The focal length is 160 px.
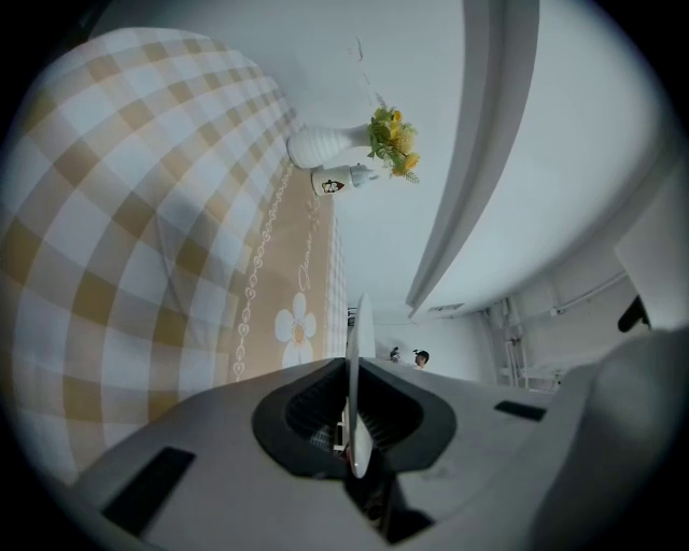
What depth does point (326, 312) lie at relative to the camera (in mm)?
522

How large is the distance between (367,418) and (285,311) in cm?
25.4

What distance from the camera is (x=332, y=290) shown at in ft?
2.019

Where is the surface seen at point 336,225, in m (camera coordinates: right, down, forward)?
(-0.049, -0.246, 0.774)

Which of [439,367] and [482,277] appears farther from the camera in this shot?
[439,367]

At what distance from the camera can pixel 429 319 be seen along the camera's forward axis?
276.7 centimetres

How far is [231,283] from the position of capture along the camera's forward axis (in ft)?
0.603

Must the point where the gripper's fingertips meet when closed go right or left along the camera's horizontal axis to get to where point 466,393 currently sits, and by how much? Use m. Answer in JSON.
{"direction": "right", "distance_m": 0.044}

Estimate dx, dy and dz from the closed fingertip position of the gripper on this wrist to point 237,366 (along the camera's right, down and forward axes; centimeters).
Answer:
(-14.6, 6.2, 5.8)

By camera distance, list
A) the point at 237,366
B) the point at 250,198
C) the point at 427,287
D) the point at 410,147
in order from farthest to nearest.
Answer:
the point at 427,287 > the point at 410,147 > the point at 250,198 > the point at 237,366

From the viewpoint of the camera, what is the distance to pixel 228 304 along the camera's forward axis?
175mm

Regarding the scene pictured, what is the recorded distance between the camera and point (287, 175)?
0.344 m

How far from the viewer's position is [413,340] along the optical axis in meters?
2.763

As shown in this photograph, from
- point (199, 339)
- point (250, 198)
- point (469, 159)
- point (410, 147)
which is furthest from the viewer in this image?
point (469, 159)

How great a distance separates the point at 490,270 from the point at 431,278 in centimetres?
55.9

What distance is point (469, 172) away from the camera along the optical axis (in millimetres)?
597

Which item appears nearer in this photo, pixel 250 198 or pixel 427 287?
pixel 250 198

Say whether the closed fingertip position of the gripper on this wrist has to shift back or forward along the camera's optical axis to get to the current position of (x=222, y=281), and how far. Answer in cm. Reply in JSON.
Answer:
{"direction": "forward", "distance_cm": 5.9}

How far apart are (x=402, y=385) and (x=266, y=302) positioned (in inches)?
9.40

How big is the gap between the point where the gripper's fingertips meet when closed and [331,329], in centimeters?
46.5

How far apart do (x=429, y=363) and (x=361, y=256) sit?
2519 mm

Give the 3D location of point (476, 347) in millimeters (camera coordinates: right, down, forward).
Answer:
(2367, 1304, 2372)

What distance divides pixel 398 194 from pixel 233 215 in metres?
0.783

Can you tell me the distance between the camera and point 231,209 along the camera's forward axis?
0.615 feet

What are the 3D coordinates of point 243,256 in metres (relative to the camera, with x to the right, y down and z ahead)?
(-0.145, -0.027, 0.208)

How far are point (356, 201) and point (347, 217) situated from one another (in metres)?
0.123

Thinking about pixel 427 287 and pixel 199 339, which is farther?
pixel 427 287
